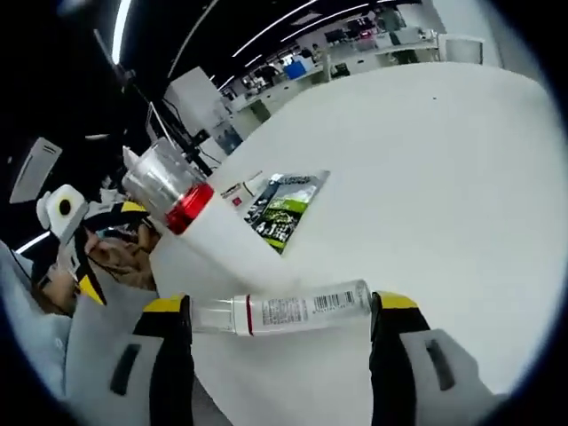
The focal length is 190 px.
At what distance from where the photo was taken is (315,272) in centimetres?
17.3

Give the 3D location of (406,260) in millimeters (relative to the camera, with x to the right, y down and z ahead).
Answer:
(103, 40, 128)

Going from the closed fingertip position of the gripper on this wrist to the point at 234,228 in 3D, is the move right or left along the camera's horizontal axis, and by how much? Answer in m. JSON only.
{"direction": "left", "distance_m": 0.042}

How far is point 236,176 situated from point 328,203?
32.5 cm

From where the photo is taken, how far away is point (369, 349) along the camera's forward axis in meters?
0.10

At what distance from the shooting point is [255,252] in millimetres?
134

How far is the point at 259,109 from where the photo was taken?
11.097 ft

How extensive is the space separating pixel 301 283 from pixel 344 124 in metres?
0.33

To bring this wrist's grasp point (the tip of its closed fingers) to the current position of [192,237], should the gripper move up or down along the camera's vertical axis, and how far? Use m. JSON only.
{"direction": "up", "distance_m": 0.041}

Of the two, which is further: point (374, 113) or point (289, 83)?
point (289, 83)

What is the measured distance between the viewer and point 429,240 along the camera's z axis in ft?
0.40

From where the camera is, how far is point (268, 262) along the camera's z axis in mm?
144

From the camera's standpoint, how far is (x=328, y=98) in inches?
22.24

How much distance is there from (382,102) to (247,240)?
1.440 ft

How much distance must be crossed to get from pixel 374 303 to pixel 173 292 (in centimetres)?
33.8

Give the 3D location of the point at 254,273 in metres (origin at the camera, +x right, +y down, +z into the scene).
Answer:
(-0.021, 0.046, 0.136)

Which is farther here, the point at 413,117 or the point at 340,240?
the point at 413,117

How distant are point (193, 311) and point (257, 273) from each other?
6.0 cm

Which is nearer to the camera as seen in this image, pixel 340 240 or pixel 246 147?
pixel 340 240

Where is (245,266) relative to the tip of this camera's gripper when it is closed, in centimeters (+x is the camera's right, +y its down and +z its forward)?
(-3.8, -1.6, 0.2)

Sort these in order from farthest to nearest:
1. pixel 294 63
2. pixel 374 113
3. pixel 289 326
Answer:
1. pixel 294 63
2. pixel 374 113
3. pixel 289 326

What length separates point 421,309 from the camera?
0.313 feet

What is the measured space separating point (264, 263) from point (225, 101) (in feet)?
14.20

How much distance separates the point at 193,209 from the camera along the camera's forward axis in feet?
0.33

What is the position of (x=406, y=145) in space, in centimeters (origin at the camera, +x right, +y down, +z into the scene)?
(17.7, -9.7, 21.2)

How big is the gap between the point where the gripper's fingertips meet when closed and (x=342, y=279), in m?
0.05

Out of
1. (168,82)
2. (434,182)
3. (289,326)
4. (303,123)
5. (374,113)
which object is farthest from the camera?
(168,82)
